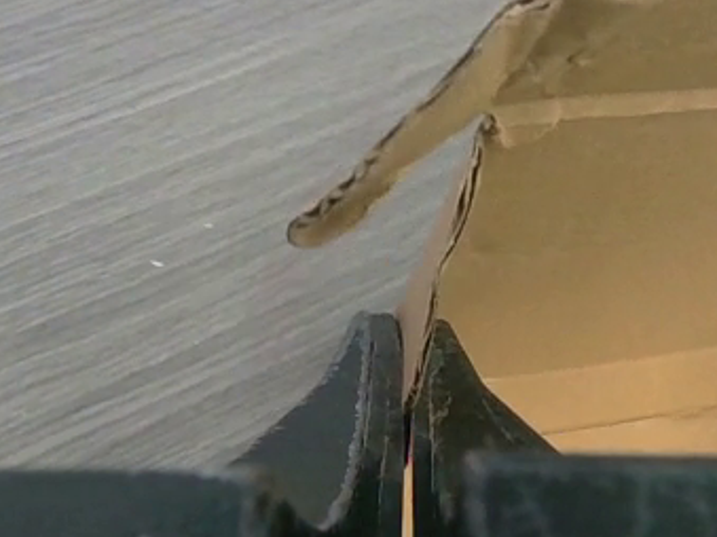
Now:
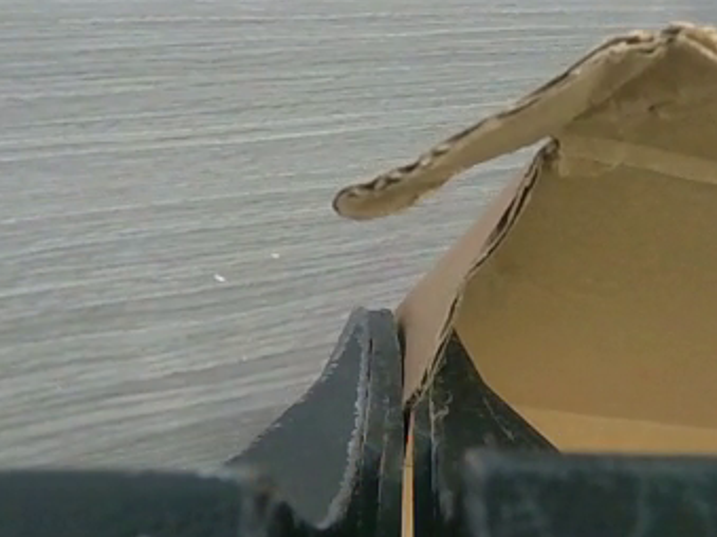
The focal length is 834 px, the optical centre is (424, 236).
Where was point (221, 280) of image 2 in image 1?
[159, 265]
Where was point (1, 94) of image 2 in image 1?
out of view
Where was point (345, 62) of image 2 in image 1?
out of view
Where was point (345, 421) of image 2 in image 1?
on the gripper
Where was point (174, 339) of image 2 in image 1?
[125, 338]
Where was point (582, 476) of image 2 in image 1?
on the gripper
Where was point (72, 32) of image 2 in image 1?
out of view
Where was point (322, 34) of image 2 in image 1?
out of view
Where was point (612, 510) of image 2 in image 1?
on the gripper
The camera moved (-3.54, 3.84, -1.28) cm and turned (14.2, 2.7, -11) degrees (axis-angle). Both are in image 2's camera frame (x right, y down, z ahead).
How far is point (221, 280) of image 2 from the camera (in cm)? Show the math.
Same point in image 1: (159, 265)
Lens distortion: small
Without the rotation = (159, 265) rotated by (-14.2, -2.7, 11) degrees = (84, 420)
Shift in y = 420 - 280 = 140 px
Pixels from centre = 420 - 236 = 184 px
Depth = (focal length * move down - pixels from centre * move ahead) / shift = (834 * 3.84 - 184 * (-1.28)) / 140 = (3202.56 - (-235.52)) / 140 = 3438.08 / 140 = 24.6 cm
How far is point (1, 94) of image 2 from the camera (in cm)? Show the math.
Same point in image 1: out of view, so can't triangulate
Depth by eye: about 26.4 cm
